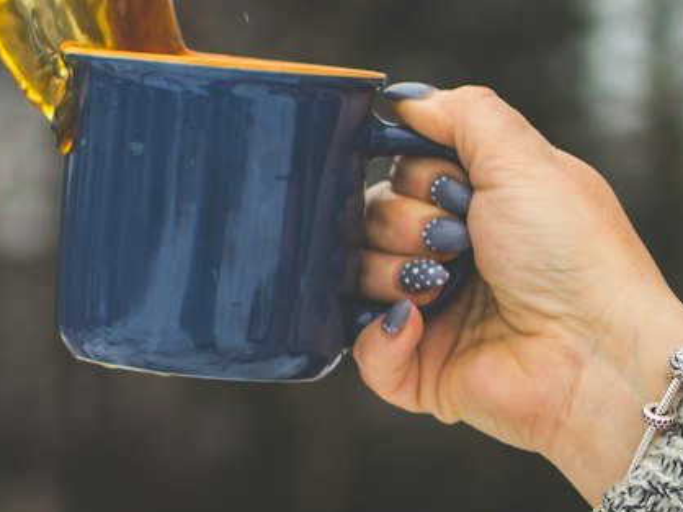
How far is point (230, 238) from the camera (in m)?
1.029
